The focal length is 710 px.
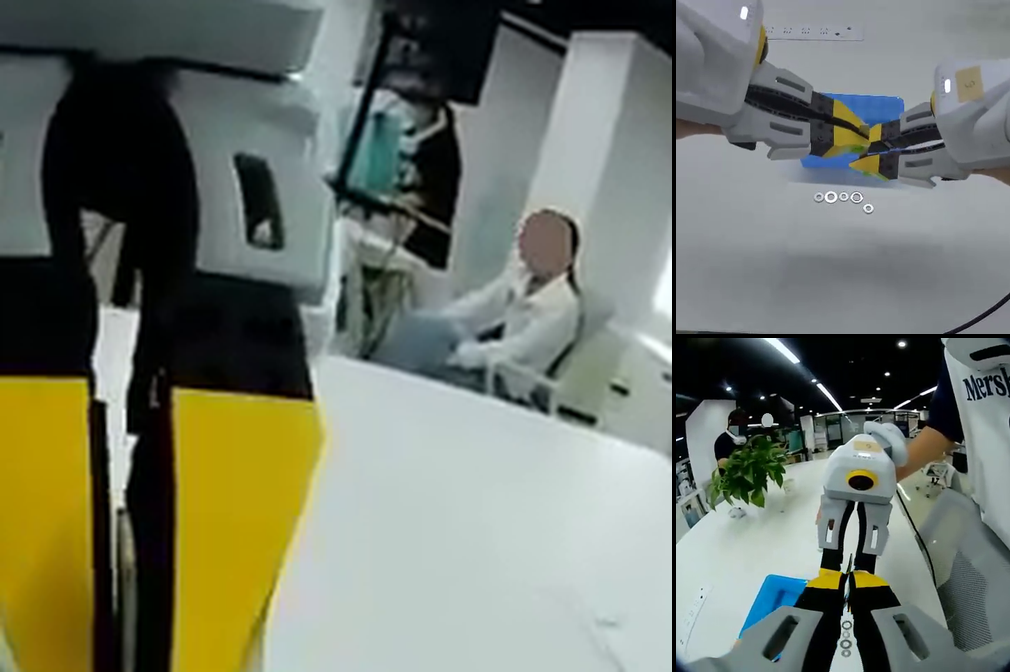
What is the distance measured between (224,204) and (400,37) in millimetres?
2103

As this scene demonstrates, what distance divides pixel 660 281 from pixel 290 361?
15.877ft

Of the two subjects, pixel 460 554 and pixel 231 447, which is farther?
pixel 460 554

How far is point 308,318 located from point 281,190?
0.090 feet

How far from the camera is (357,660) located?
0.357 m

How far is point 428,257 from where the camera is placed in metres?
2.733

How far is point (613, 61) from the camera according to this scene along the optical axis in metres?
3.984

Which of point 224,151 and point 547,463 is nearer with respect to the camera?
point 224,151

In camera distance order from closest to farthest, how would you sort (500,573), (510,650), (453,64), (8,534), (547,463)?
(8,534), (510,650), (500,573), (547,463), (453,64)

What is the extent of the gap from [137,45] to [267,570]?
0.107m

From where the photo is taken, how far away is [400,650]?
380 mm

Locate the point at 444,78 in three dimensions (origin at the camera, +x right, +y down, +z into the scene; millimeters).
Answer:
(340, -740, 1914)

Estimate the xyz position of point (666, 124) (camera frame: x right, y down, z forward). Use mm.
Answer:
(2165, -1451, 4041)

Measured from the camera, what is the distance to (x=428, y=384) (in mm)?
951

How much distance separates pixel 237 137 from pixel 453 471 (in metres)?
0.591

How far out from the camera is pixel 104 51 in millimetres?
132

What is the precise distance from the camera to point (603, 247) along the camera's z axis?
417.9 centimetres

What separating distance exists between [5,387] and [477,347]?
2273mm

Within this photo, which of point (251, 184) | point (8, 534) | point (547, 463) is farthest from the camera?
point (547, 463)

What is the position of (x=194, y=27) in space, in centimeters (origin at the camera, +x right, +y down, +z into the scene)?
(-2.4, -6.4, 13.3)

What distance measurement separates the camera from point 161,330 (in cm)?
9.9

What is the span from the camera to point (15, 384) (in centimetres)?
8.2

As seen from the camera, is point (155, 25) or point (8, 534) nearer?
point (8, 534)
